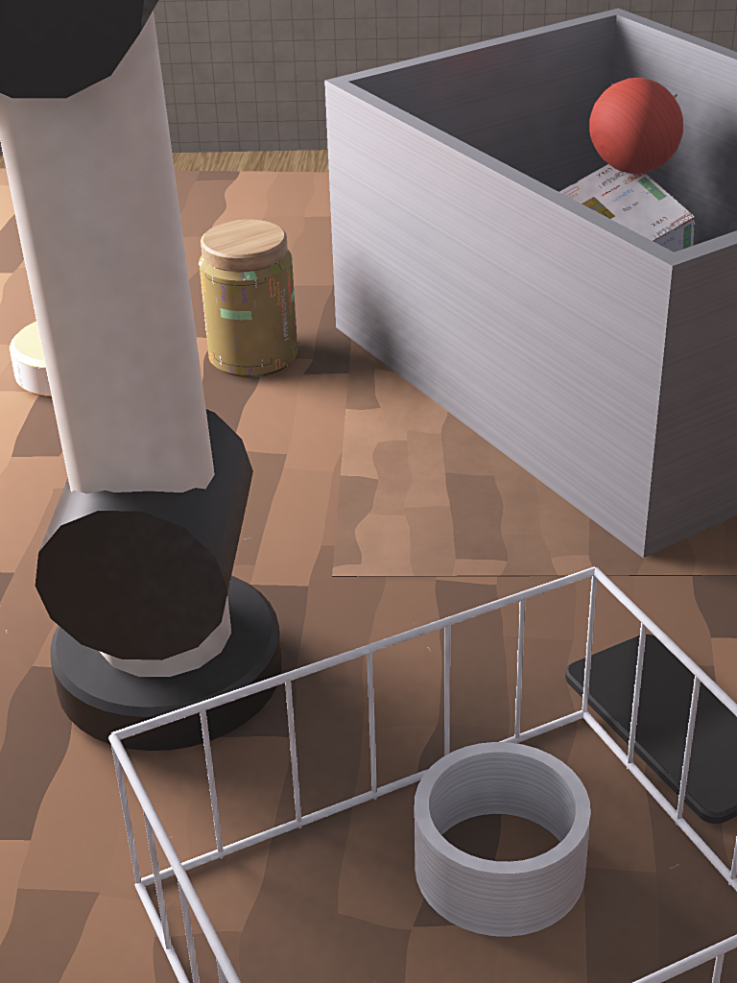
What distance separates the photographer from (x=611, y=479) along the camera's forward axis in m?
1.010

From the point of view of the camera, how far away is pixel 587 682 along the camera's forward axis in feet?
2.845

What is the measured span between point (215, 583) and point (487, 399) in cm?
37.2

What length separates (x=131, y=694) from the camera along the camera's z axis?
861 mm

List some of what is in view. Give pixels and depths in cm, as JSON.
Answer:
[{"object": "jar", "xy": [249, 298], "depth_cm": 117.5}]

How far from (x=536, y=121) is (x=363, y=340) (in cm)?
24.7

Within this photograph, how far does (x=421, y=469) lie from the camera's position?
1.104m

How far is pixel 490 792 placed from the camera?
814mm

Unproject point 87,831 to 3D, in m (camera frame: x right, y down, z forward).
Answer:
(-0.156, 0.189, 0.822)

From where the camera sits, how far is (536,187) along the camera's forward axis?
982 millimetres

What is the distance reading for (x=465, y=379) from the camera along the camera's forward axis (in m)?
1.131

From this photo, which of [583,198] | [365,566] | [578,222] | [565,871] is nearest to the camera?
[565,871]

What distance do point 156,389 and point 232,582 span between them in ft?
0.689

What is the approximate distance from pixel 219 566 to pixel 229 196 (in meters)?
0.805

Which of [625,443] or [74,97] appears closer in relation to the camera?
[74,97]

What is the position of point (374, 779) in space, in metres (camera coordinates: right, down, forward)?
(0.003, 0.161, 0.826)

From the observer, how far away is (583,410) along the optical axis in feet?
3.317

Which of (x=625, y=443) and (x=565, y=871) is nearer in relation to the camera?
(x=565, y=871)
